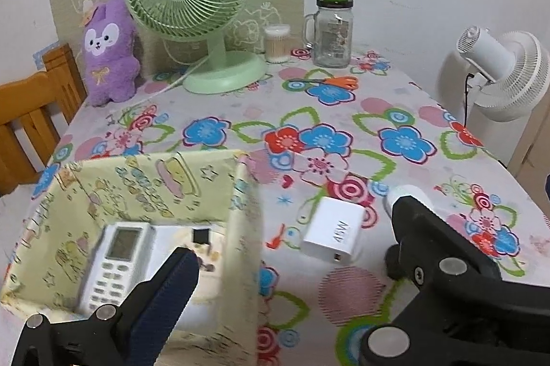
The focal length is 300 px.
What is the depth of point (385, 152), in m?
0.379
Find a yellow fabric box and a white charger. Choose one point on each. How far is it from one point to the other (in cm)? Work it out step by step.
Yellow fabric box: at (238, 215), depth ≈ 18.2 cm
White charger: at (334, 230), depth ≈ 25.7 cm
Offset across the image ≈ 7.0 cm
Depth offset = 25.7 - 18.2 = 7.5 cm
Distance = √(offset across the image² + depth offset²) = √(7.0² + 7.5²) = 10.3 cm
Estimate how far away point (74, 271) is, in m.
0.195
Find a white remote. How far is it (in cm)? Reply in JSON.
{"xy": [116, 260], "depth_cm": 21.7}
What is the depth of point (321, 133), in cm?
40.8
